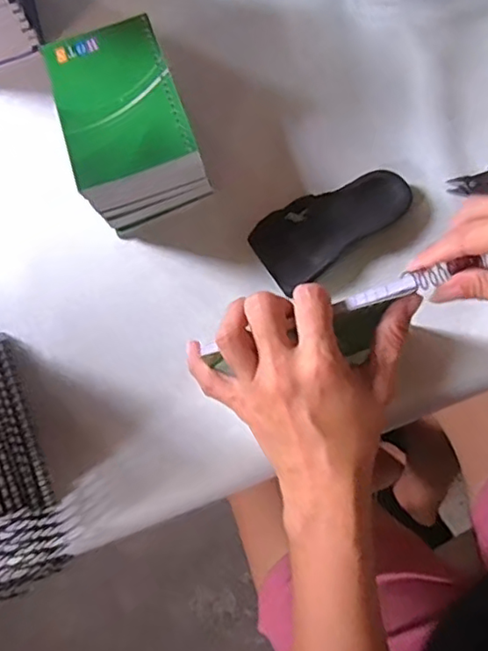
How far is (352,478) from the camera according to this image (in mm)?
333

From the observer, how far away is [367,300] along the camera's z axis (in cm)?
34.1

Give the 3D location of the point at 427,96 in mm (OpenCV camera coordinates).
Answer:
(151, -188, 460)

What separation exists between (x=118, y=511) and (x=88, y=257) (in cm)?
18.0

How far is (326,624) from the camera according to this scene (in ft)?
1.080

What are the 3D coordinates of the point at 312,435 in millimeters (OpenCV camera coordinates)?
(37, 56, 332)

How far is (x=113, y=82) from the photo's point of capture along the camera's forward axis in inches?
15.74

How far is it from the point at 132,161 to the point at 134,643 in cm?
100.1

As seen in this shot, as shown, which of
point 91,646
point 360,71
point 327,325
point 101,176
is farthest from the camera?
point 91,646

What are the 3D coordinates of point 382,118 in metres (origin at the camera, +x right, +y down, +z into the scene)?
(0.113, -0.169, 0.460)

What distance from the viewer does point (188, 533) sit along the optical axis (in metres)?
1.161

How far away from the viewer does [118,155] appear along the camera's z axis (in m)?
0.382

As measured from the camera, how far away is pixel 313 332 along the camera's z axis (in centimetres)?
32.7

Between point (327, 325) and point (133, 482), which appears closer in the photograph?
point (327, 325)

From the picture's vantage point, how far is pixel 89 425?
16.69 inches

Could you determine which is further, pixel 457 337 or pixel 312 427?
pixel 457 337

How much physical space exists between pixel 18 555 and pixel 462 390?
0.902 ft

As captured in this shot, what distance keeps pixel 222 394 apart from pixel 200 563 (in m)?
0.869

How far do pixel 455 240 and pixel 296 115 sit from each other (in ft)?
0.669

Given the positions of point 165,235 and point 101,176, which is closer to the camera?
point 101,176

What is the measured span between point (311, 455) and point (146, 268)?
195mm

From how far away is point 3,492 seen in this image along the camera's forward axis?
351 mm

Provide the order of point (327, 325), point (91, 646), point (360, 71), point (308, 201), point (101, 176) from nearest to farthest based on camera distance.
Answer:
point (327, 325) < point (101, 176) < point (308, 201) < point (360, 71) < point (91, 646)
